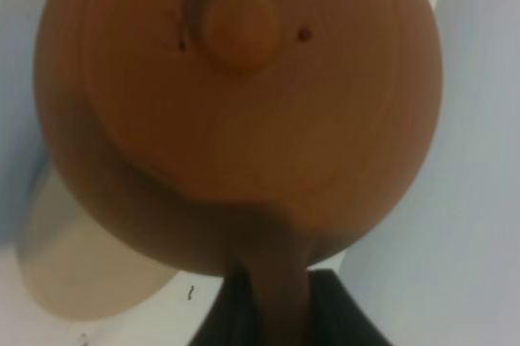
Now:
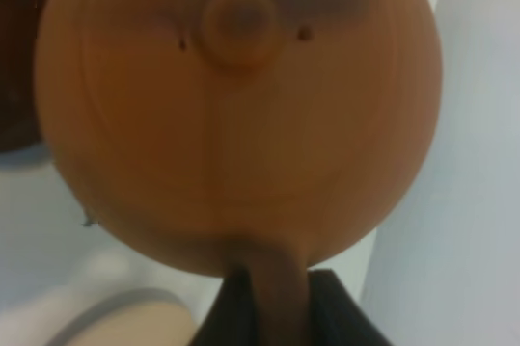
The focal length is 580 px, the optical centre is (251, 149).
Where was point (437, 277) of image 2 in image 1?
[454, 141]
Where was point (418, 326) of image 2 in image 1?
[428, 190]
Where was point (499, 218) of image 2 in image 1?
out of view
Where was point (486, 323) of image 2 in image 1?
[499, 188]
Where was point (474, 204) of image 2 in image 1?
[502, 67]
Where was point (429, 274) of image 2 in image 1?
[446, 138]
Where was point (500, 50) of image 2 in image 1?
out of view
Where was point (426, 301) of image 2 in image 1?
[440, 165]
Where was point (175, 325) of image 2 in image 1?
hidden
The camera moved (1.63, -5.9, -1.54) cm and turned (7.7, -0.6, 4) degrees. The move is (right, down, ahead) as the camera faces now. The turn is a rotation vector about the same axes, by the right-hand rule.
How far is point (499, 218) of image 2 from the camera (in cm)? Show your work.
Match in image 1: out of view, so can't triangulate
Depth ~ 45.7 cm
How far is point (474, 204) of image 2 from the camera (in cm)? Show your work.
Match in image 1: (502, 67)
Lens distortion: small
Without the rotation = (502, 67) rotated by (-7.7, 0.6, -4) degrees = (503, 128)
Disparity in y = 128 - 204 = -76 px
Pixels from centre = 128 - 149 = -21 px
Depth = (focal length * move down - pixels from centre * move ahead) / disparity = (580 * (-5.9) - (-21) * (-1.54)) / (-76) = (-3422 - 32.34) / (-76) = -3454.34 / (-76) = 45.5 cm
